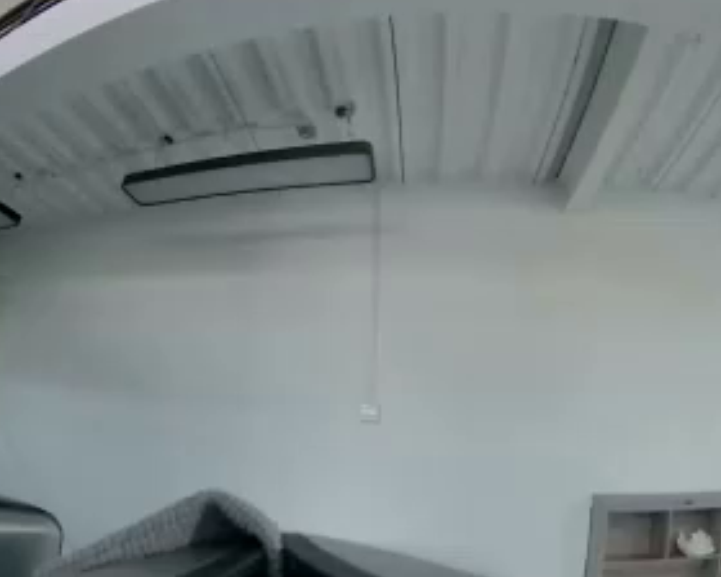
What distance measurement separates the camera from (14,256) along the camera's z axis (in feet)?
7.846

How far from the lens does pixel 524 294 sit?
1880mm

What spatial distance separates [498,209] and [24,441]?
125.57 inches

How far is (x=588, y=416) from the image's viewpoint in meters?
1.634

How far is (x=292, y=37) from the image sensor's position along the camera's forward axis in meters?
1.389

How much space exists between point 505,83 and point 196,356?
1956 millimetres

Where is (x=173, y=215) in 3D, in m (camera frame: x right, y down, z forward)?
(-1.170, -0.497, 2.289)

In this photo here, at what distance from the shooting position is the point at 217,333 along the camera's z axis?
6.373ft

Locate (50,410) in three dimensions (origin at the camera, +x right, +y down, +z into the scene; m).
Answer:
(-1.916, 0.738, 1.849)

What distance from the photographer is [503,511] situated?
150.9cm

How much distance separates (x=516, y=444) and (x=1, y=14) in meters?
3.013

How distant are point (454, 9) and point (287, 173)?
33.69 inches

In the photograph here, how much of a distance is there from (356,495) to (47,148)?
2496 mm

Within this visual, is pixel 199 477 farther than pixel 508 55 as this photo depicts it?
Yes

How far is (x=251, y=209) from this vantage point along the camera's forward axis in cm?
222.7

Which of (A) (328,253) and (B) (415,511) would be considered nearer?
(B) (415,511)

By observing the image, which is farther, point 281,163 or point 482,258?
point 482,258

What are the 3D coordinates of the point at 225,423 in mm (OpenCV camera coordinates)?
(-654, 668, 1753)

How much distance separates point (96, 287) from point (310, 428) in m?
1.695

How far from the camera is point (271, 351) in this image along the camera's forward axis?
1.877 m

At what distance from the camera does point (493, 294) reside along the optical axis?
74.46 inches
